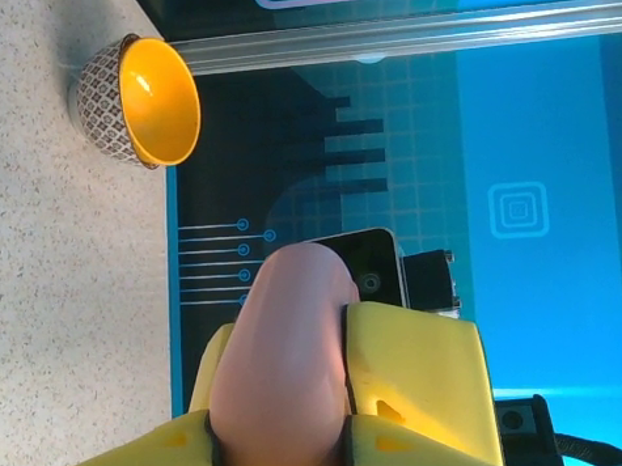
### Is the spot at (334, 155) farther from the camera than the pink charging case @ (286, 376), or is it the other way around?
the spot at (334, 155)

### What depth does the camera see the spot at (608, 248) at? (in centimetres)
69.4cm

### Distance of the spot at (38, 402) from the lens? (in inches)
14.3in

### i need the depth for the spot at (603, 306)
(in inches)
27.0in

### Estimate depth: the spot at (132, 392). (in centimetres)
52.9cm

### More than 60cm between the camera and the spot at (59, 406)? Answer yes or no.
no

